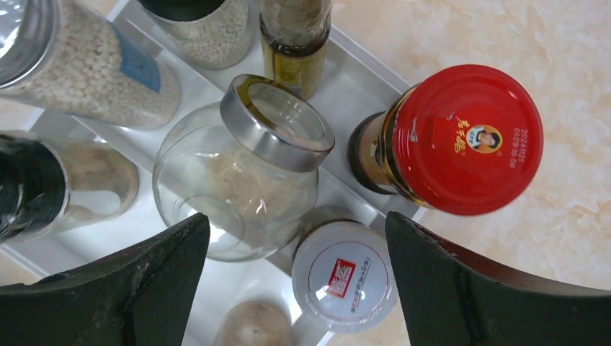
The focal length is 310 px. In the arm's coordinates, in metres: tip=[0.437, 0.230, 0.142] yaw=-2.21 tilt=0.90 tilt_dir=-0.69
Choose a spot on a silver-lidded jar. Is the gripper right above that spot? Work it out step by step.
Silver-lidded jar: at (77, 71)
Spot straight below the gripper: (295, 214)
Gap right in the picture ≈ -0.100 m
Gap up in the picture ≈ 0.066 m
Picture right, in the arm's axes = (cos(yaw), sin(yaw)) = (cos(-2.21), sin(-2.21)) = (-0.597, -0.803)
Picture up, in the arm's axes = (-sin(yaw), cos(yaw)) = (0.803, -0.597)
Move = gap right · picture right + gap up · picture up = -0.100 · (-0.597, -0.803) + 0.066 · (0.803, -0.597) = (0.113, 0.041) m
New position = tip + move = (0.437, 0.230) + (0.113, 0.041) = (0.550, 0.271) m
Length of the move = √(0.113² + 0.041²) = 0.120 m
Lined up (within 0.02 m)? 0.120 ≥ 0.02, so no
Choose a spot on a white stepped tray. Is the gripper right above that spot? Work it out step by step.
White stepped tray: at (362, 86)
Spot straight below the gripper: (295, 214)
Gap right in the picture ≈ 0.060 m
Gap up in the picture ≈ 0.099 m
Picture right, in the arm's axes = (cos(yaw), sin(yaw)) = (cos(-2.21), sin(-2.21)) = (-0.597, -0.803)
Picture up, in the arm's axes = (-sin(yaw), cos(yaw)) = (0.803, -0.597)
Move = gap right · picture right + gap up · picture up = 0.060 · (-0.597, -0.803) + 0.099 · (0.803, -0.597) = (0.044, -0.107) m
New position = tip + move = (0.437, 0.230) + (0.044, -0.107) = (0.481, 0.123) m
Length of the move = √(0.044² + (-0.107)²) = 0.116 m
Lined up (within 0.02 m)? 0.116 ≥ 0.02, so no
